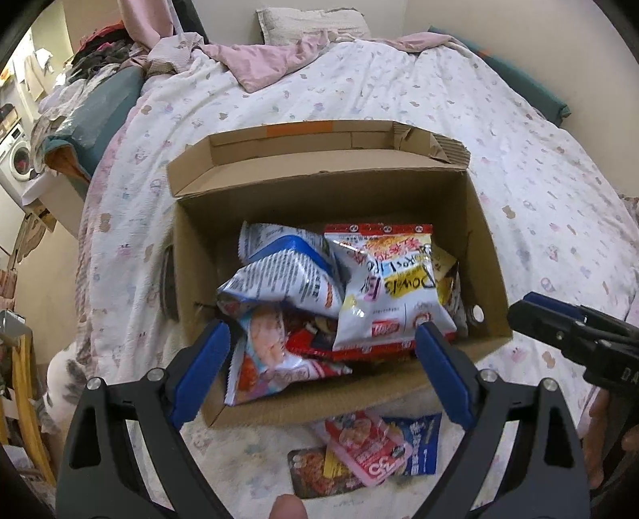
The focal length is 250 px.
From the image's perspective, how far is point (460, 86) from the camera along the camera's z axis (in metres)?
0.57

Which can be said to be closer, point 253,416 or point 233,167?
point 253,416

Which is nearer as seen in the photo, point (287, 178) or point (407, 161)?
point (287, 178)

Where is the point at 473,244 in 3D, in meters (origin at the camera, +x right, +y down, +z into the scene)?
(0.161, -0.015, 0.223)

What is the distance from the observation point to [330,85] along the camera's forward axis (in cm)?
49.3

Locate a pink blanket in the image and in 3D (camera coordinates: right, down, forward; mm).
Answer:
(279,58), at (-124, -607, 559)

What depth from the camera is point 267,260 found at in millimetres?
188

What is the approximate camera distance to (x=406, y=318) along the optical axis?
0.17 m

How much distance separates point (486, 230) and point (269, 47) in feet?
2.73

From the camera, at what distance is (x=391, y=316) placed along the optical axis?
0.568ft

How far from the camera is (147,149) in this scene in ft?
1.00

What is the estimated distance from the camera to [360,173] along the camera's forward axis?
7.66 inches

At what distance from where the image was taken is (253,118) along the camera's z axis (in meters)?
0.42

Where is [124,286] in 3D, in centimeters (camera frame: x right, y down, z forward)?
(-25.9, 3.6, 25.1)

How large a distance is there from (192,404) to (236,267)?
0.20m

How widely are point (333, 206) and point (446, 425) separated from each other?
0.28 metres

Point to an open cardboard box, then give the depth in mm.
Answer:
(319,191), 212 mm

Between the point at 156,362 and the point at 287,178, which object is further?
the point at 156,362

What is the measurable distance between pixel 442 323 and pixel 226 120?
0.49 meters
